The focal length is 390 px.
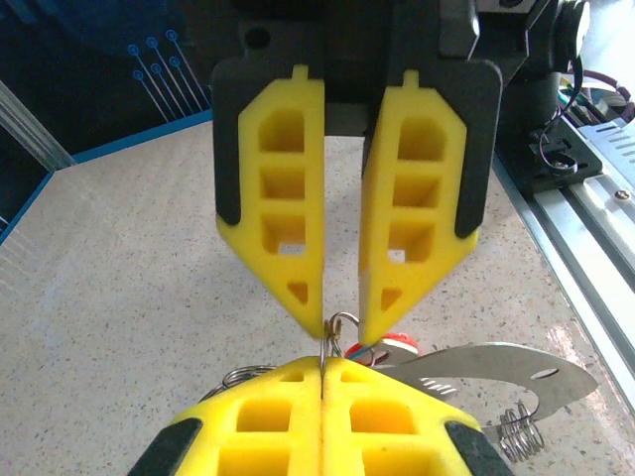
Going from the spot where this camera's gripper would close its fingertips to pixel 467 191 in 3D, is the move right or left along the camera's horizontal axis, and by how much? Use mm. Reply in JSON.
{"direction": "right", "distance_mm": 33}

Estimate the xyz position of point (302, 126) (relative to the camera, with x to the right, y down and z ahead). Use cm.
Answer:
(-0.4, -2.6, 9.1)

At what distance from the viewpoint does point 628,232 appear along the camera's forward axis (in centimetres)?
29.0

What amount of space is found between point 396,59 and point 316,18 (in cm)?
2.2

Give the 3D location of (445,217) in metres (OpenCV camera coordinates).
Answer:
(0.030, -0.005, 0.089)

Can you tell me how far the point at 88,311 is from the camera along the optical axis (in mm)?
426

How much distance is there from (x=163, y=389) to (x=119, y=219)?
298mm

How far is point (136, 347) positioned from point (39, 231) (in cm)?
35.8

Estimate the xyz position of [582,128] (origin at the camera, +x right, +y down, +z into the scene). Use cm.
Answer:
(26.1, -10.7, 37.6)

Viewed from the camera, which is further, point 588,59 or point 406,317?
point 588,59

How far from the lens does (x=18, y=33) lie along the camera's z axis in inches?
24.38

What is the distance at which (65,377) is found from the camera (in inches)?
14.63

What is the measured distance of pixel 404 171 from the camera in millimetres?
87

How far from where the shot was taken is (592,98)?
0.40 m

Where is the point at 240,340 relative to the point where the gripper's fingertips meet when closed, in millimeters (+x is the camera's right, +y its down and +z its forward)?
(-68, 56, 244)

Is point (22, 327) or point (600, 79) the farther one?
point (22, 327)

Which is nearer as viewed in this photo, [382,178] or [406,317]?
[382,178]

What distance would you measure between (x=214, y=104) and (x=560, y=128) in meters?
0.40

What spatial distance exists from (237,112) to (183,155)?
56.5 centimetres

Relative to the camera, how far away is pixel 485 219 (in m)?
0.34

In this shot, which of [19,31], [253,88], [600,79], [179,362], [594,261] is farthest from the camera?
[19,31]

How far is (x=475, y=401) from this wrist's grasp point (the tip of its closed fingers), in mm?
197

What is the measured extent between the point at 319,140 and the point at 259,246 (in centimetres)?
2.8

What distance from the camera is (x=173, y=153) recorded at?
2.042 feet

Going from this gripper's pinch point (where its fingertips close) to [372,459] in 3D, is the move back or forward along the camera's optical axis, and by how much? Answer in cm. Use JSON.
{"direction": "back", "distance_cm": 3.4}

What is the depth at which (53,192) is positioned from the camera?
671mm

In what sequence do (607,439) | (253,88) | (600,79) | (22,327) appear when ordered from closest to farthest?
(253,88) → (607,439) → (600,79) → (22,327)
